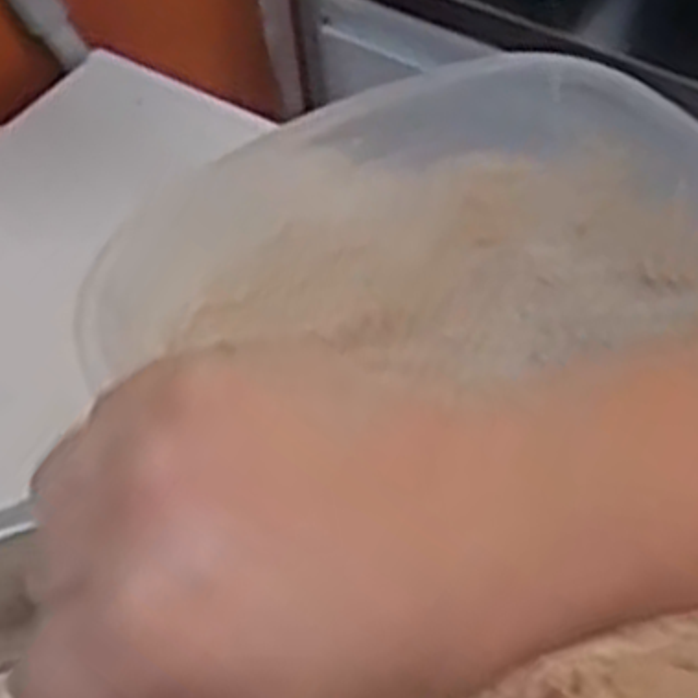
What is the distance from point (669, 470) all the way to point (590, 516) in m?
0.02

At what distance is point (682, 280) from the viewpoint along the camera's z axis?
0.62 m

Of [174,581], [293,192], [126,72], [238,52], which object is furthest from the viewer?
[238,52]

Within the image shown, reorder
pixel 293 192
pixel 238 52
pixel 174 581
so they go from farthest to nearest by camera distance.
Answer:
1. pixel 238 52
2. pixel 293 192
3. pixel 174 581

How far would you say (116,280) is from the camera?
0.56m

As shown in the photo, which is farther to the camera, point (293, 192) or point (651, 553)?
point (293, 192)

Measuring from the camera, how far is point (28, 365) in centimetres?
71.5

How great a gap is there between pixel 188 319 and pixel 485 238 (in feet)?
0.51

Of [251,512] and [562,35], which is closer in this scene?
[251,512]

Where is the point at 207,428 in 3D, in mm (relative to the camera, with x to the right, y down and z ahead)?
(-27, 15, 284)

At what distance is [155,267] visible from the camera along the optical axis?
57.7 cm

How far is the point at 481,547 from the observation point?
283 millimetres

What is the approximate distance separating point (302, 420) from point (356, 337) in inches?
14.63

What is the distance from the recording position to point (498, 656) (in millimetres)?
284

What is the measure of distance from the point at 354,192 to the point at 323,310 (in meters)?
0.06

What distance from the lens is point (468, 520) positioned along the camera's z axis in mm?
283

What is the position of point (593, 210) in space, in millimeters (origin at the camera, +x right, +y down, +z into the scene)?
(111, -62, 647)

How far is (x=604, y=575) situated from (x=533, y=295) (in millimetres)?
377

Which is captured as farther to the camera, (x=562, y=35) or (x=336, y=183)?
(x=562, y=35)

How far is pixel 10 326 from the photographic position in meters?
0.74

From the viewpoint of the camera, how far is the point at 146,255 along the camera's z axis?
0.57 meters

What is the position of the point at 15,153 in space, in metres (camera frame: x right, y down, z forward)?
(-0.186, -0.110, 0.817)

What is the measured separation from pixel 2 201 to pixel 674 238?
0.38m
